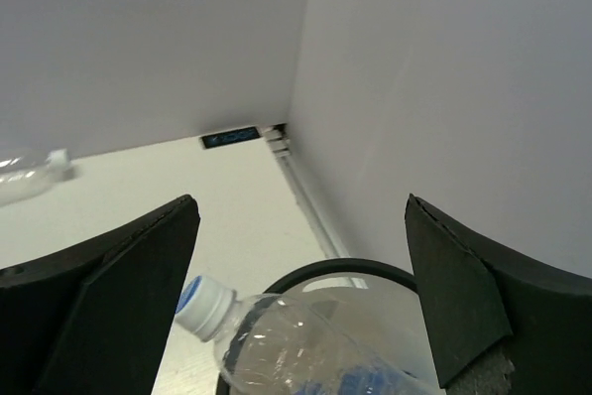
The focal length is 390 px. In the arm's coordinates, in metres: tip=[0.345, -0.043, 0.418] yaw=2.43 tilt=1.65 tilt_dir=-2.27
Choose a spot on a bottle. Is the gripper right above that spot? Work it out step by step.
Bottle: pixel (250, 329)
Where the gripper would land: (271, 360)
Gap right in the picture ≈ -0.018 m
Gap up in the picture ≈ 0.015 m
Picture right, in the arm's axes = (cos(yaw), sin(yaw)) = (cos(2.43), sin(2.43)) = (-0.757, 0.653)
Picture up, in the arm's axes = (-sin(yaw), cos(yaw)) = (-0.653, -0.757)
Move = gap right * picture right + gap up * picture up = -0.018 * (-0.757, 0.653) + 0.015 * (-0.653, -0.757) = (0.004, -0.023) m
New position = tip + move = (0.345, -0.043) + (0.004, -0.023) = (0.349, -0.066) m
Distance to move = sqrt(0.004^2 + (-0.023)^2) = 0.023 m
Lined up (within 0.02 m)? 0.023 >= 0.02, so no
